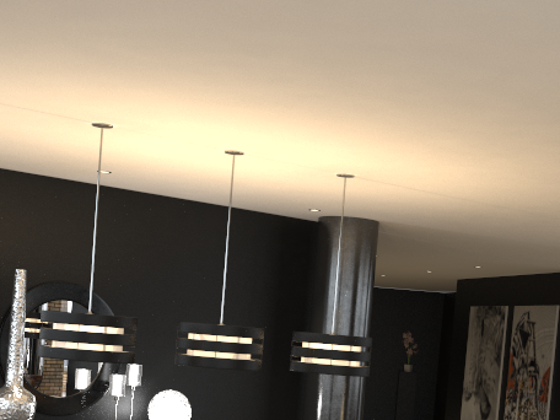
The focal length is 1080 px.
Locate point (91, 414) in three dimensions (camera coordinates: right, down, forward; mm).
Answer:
(-1548, 1660, 8766)

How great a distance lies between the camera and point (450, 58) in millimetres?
4255

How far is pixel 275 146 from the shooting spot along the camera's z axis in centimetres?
650

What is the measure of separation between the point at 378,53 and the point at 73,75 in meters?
1.55

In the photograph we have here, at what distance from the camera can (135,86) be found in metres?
5.22

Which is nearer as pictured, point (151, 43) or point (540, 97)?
point (151, 43)

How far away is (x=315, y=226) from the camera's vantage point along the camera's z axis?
10.3 m

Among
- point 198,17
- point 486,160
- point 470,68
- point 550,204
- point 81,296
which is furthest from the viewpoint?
point 81,296

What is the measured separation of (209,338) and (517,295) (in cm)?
913

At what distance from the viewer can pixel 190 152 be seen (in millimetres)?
6981

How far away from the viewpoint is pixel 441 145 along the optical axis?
6013mm

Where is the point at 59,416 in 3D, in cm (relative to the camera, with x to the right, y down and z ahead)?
(-177, 165, 860)

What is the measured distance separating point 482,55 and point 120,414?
5645 millimetres

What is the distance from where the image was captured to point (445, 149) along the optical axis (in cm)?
611

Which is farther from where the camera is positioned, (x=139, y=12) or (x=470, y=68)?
(x=470, y=68)

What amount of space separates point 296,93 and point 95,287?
13.9ft

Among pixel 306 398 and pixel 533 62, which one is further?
pixel 306 398

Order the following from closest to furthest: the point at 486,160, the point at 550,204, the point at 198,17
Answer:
the point at 198,17 < the point at 486,160 < the point at 550,204

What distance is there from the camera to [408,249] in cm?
1249

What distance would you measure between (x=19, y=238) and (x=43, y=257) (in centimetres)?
24

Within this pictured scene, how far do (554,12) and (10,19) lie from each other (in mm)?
1992

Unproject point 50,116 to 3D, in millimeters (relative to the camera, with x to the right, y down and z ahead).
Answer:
(-1251, -498, 6147)

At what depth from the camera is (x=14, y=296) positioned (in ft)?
26.3
